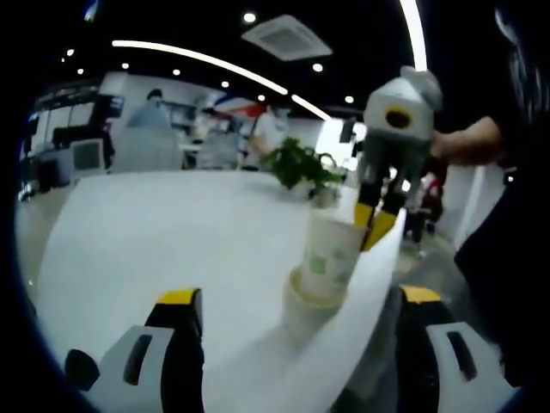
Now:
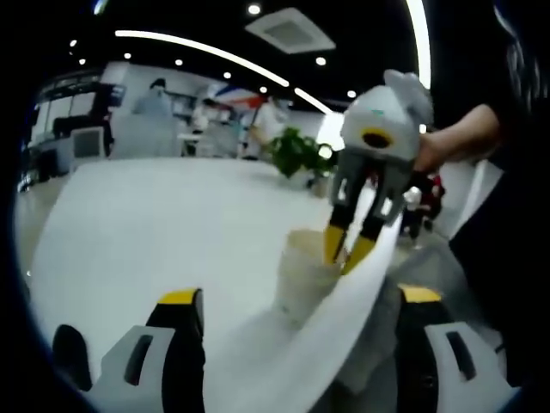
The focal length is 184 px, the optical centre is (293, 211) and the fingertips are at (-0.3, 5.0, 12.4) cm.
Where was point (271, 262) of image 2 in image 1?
[276, 279]
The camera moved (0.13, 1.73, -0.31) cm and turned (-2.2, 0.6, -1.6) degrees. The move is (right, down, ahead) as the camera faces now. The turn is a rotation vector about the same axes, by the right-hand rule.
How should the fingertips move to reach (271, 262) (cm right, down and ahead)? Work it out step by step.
In image 1: (276, 279)
Lens distortion: small
With the camera's turn undone = (276, 279) rotated by (2.2, -0.6, 1.6) degrees = (273, 271)
Parallax in y = 271 − 262 = 9 px, too small to triangulate
Depth ≈ 34.0 cm
Right of the camera ≈ -4.1 cm
Down from the camera ≈ 9.8 cm
Offset = (right, down, depth) − fingertips = (-4.1, 9.8, 34.0) − (-0.3, 5.0, 12.4) = (-3.8, 4.8, 21.6) cm
Would closing now pinch that exact spot? no
